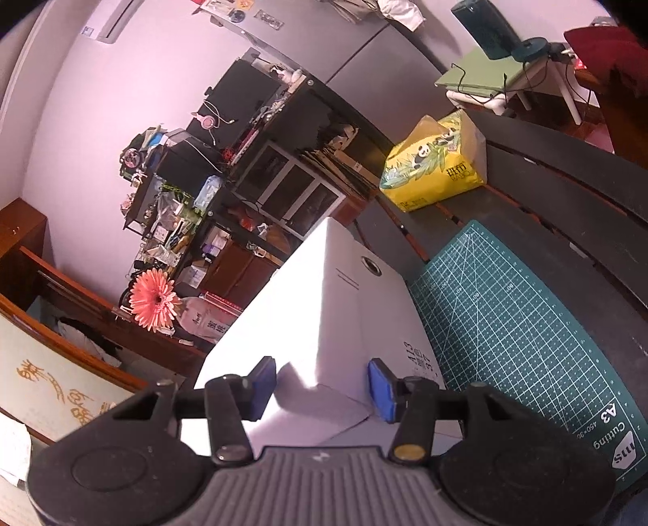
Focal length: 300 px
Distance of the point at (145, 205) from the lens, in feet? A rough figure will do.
6
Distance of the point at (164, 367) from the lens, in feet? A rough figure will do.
10
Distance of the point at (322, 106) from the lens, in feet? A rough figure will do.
6
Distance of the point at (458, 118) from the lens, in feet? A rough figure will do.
1
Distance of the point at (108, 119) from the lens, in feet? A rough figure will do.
5
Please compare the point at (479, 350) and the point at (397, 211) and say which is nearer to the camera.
point at (479, 350)
